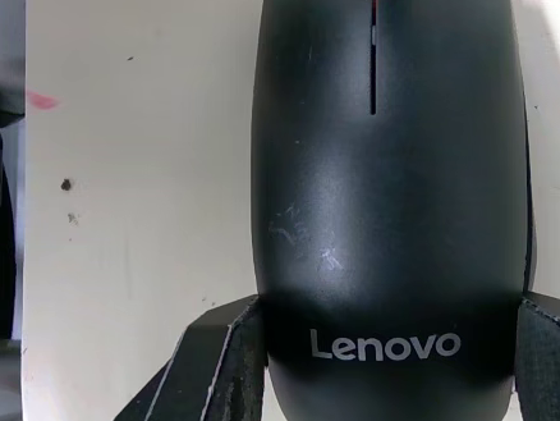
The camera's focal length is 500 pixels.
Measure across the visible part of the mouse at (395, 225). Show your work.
Physical size ≈ 5.4 cm
Edges: (252, 225), (531, 225)
Size in pixels = 531 - 252 = 279 px
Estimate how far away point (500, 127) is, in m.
0.091
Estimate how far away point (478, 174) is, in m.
0.087
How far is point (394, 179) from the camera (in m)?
0.085
